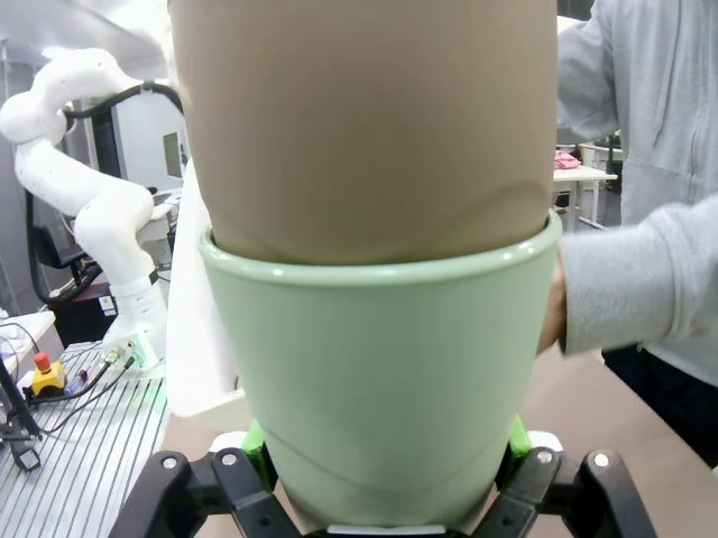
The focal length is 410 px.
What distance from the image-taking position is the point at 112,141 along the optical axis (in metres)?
3.493

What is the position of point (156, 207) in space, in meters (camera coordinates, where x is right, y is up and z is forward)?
(-1.453, 0.522, 2.609)

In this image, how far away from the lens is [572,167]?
2.027m

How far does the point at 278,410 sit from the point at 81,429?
0.849m

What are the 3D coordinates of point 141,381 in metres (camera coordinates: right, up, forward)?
(-0.494, -0.228, 0.806)

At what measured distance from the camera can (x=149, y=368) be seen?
826 mm

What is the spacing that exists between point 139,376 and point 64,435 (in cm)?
23.4

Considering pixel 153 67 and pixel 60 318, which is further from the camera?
pixel 153 67

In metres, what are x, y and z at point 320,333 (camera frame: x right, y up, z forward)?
(-0.006, -0.008, 0.061)

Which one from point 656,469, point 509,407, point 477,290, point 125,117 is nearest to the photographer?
point 477,290

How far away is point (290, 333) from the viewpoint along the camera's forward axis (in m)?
0.063

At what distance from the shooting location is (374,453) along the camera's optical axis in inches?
2.84

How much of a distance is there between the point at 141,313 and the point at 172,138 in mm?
2681

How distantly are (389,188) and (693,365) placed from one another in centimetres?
63.2

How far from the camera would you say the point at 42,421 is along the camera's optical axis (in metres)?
0.663

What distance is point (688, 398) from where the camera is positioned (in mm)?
480

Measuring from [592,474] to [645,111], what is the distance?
1.641ft

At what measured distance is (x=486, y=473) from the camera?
0.283ft

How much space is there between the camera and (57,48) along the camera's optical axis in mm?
3075

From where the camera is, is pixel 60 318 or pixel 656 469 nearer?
pixel 656 469

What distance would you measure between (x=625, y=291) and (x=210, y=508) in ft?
0.814

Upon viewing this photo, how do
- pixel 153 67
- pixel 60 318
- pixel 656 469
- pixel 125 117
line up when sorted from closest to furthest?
pixel 656 469, pixel 60 318, pixel 125 117, pixel 153 67

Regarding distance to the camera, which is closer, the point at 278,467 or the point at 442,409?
the point at 442,409
